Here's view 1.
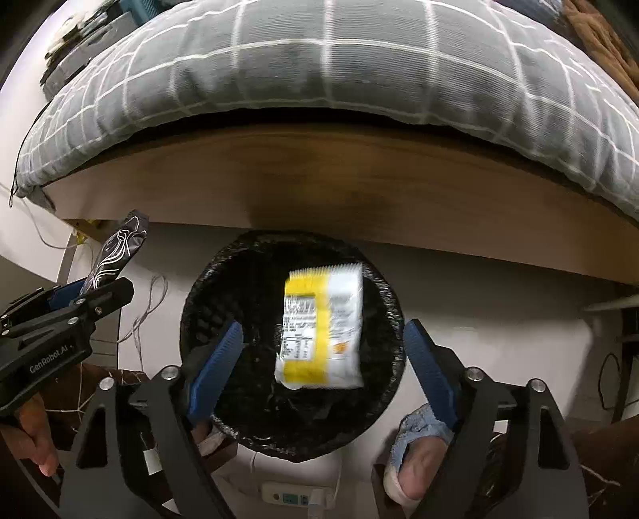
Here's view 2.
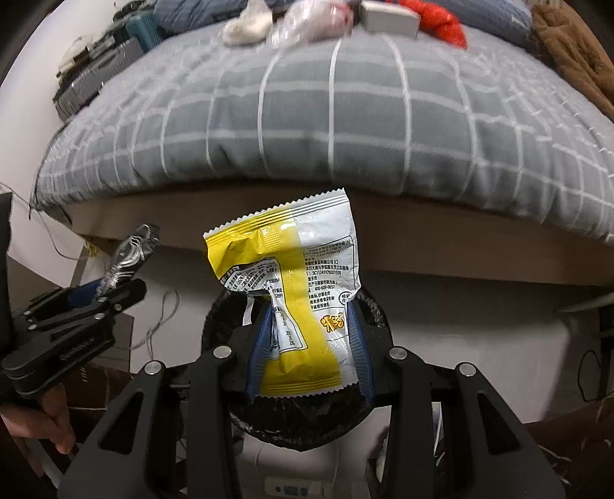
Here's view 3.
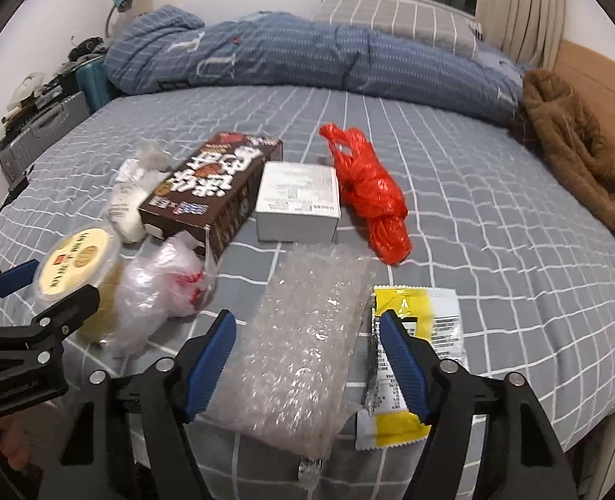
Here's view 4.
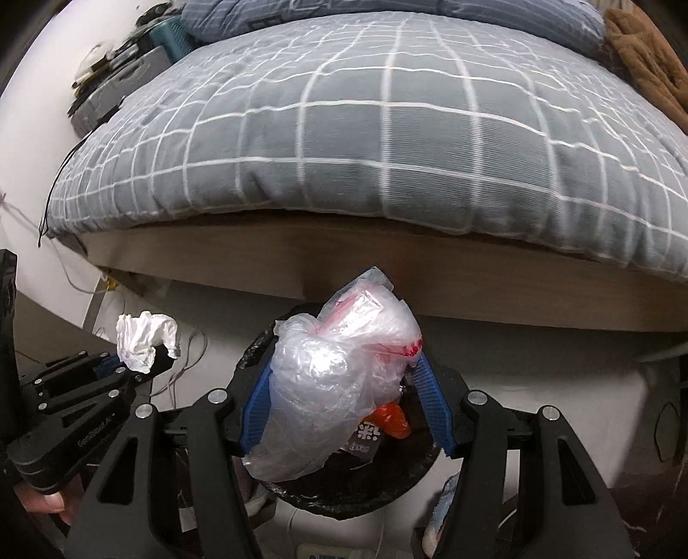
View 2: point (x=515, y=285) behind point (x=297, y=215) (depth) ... 39.3 cm
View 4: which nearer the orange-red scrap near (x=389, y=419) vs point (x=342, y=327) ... point (x=342, y=327)
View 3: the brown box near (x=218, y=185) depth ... 21.3 cm
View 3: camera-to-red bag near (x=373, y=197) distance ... 21.2 cm
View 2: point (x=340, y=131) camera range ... 13.6 cm
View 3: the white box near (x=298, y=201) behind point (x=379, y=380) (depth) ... 7.2 cm
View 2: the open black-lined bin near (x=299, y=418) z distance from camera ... 29.8 cm
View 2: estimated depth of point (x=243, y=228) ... 10.6 cm
